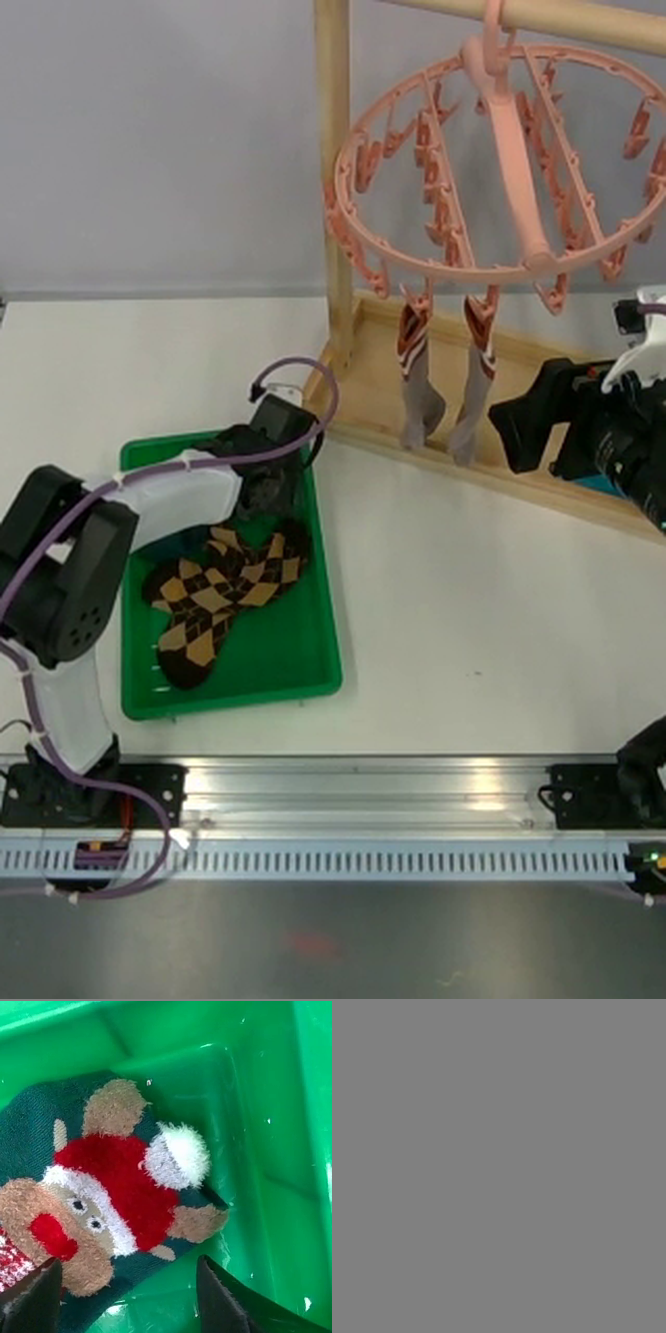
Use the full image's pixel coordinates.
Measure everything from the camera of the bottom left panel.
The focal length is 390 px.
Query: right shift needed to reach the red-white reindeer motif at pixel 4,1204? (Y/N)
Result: N.
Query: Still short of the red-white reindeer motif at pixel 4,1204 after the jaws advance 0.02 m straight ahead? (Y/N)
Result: N.
